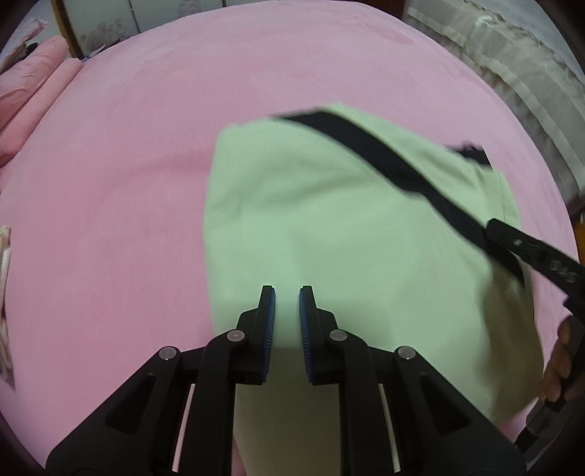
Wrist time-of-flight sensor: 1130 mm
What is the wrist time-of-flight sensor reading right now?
1130 mm
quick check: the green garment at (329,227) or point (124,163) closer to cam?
green garment at (329,227)
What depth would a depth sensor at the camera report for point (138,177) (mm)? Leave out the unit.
177
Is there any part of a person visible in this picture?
Yes, a hand.
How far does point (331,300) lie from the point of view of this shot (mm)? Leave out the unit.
127
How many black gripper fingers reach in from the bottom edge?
Two
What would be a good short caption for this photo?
Gripper above pale green fabric on pink bedding
